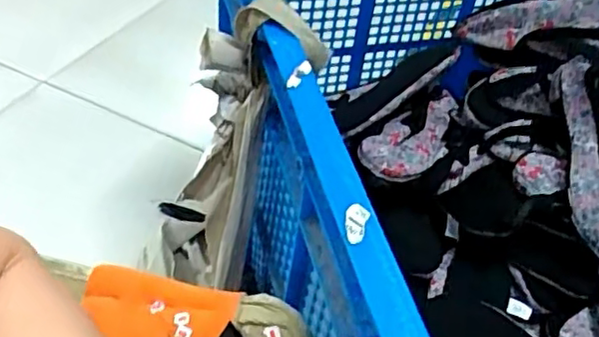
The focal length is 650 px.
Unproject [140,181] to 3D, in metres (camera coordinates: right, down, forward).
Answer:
(-0.292, 0.023, 1.205)

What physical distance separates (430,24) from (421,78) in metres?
0.112

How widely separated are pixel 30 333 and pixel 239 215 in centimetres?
32.6

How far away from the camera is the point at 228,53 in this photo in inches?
20.14

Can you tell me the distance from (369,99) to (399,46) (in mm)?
114

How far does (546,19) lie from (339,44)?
0.948 ft

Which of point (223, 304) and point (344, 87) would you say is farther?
point (344, 87)

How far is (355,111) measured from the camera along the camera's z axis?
83.2 cm

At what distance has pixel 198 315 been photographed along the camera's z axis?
0.449 metres

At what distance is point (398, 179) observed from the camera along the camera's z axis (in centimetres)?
78.2

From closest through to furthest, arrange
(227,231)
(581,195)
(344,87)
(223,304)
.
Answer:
1. (223,304)
2. (227,231)
3. (581,195)
4. (344,87)

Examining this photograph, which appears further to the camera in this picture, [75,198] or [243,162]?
[75,198]

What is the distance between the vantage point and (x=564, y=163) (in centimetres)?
83.6

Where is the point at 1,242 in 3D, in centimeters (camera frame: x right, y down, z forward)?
(-14.9, 3.7, 33.0)

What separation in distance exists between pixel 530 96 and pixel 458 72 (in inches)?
4.09

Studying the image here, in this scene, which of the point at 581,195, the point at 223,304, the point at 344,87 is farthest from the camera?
the point at 344,87

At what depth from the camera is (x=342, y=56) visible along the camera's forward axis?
0.880m

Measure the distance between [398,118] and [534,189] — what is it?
0.640ft

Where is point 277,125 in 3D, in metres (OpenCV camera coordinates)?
(-0.018, -0.035, 0.530)

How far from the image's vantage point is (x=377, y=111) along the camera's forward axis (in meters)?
0.807

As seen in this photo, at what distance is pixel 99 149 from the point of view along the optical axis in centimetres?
122.6

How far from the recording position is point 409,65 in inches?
35.73

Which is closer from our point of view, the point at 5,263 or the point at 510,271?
the point at 5,263
